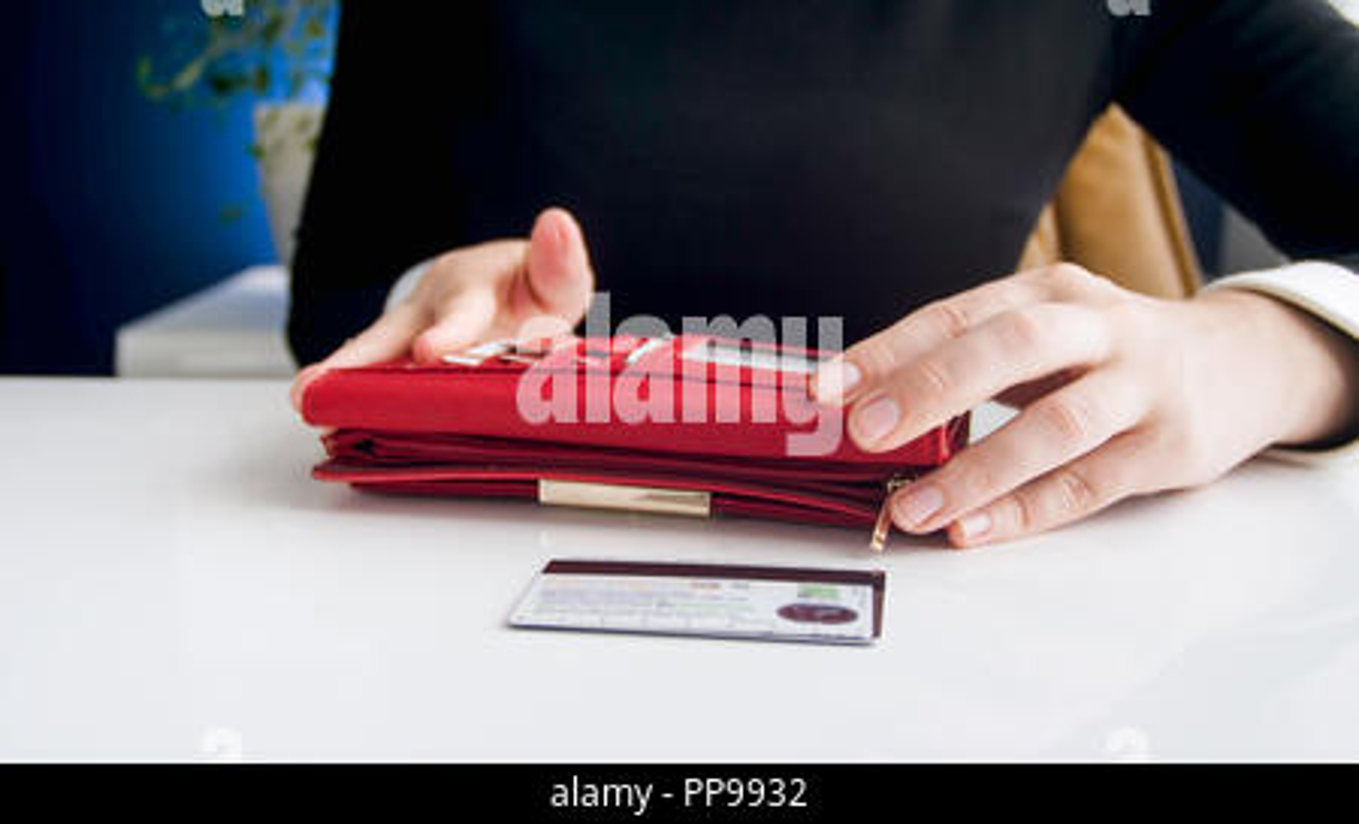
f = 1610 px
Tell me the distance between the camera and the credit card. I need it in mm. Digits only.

378

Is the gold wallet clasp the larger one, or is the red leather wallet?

red leather wallet

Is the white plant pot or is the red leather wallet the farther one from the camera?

white plant pot

